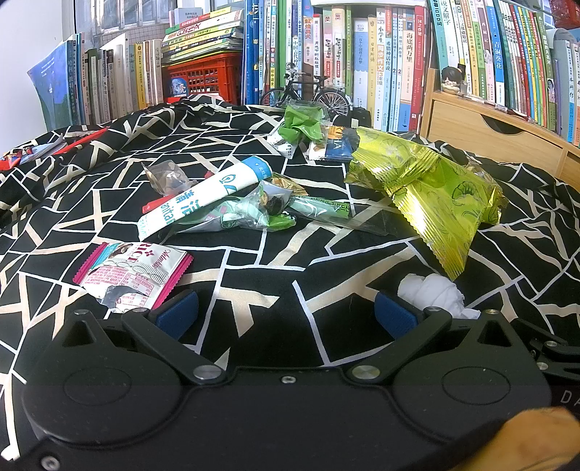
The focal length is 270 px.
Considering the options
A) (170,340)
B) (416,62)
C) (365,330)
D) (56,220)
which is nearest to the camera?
(170,340)

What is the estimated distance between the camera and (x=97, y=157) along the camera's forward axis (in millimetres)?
335

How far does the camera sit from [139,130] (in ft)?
1.256

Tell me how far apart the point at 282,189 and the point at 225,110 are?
340mm

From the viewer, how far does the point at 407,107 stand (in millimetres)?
398

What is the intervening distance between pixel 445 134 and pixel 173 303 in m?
0.417

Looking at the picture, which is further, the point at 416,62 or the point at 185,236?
the point at 416,62

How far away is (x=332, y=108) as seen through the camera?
439 millimetres

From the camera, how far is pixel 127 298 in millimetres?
137

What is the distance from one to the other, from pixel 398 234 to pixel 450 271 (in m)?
0.070

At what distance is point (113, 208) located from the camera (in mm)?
246

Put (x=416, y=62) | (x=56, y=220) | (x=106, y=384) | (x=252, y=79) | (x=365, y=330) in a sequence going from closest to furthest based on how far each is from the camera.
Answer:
(x=106, y=384), (x=365, y=330), (x=56, y=220), (x=416, y=62), (x=252, y=79)

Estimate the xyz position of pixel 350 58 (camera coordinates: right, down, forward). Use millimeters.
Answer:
(111, -300, 402)

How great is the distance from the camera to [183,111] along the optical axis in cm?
45.5

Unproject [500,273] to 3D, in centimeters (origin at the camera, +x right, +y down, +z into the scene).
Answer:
(15.8, 3.4, 15.4)

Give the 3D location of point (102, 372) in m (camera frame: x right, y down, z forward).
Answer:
(-0.047, 0.037, 0.050)

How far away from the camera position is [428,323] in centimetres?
7.9

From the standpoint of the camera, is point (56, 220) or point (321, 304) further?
point (56, 220)

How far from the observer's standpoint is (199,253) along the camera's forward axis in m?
0.186

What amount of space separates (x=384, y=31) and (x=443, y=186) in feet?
1.177

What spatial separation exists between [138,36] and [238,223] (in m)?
0.811

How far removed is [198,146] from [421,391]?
0.398m

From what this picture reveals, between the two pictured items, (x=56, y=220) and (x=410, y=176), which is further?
(x=56, y=220)
